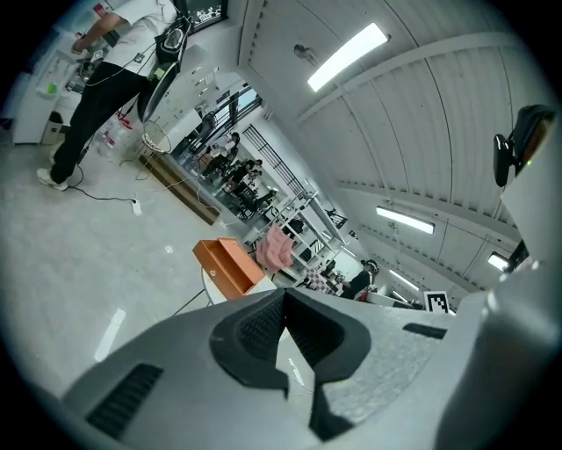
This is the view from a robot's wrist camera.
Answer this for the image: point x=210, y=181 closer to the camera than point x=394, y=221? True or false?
False
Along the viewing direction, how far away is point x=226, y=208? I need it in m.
Around 3.01 meters
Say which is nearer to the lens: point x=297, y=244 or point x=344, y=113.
Point x=344, y=113
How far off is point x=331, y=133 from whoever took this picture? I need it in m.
Around 2.32 meters
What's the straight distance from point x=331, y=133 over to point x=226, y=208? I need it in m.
Around 2.84 meters
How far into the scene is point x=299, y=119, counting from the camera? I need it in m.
Around 2.46 meters
